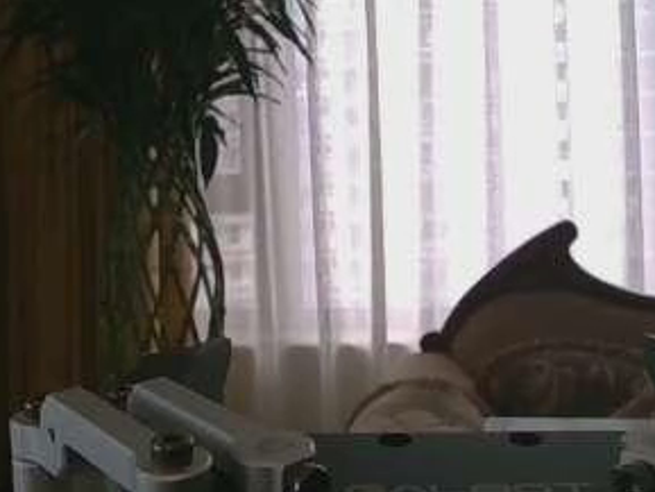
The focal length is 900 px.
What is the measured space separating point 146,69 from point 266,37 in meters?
0.42

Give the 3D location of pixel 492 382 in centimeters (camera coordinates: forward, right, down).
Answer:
(188.2, 34.7, 28.0)

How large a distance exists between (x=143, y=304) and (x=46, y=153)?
82.6 cm

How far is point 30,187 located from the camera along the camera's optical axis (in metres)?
2.74

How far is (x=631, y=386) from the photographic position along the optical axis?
181.5cm

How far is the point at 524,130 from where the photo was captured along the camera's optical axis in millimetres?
2645

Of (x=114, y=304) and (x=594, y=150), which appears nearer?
(x=114, y=304)

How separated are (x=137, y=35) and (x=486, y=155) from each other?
45.80 inches

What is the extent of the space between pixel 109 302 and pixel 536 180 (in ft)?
4.23

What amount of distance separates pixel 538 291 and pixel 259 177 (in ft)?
3.56

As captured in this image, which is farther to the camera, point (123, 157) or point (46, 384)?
point (46, 384)

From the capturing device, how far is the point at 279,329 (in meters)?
2.88

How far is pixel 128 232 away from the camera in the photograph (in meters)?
2.11

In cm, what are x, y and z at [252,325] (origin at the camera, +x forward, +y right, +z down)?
(290.3, -23.2, 24.4)

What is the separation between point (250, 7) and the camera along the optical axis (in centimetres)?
229.2

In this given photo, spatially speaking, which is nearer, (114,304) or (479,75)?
(114,304)

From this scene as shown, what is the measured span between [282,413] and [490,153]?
101.5 centimetres

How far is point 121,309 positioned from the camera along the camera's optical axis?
6.996 ft

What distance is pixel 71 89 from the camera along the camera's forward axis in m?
2.05

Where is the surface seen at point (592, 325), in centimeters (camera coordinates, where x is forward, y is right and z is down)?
(201.8, 60.3, 17.8)

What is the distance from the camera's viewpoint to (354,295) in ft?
9.21
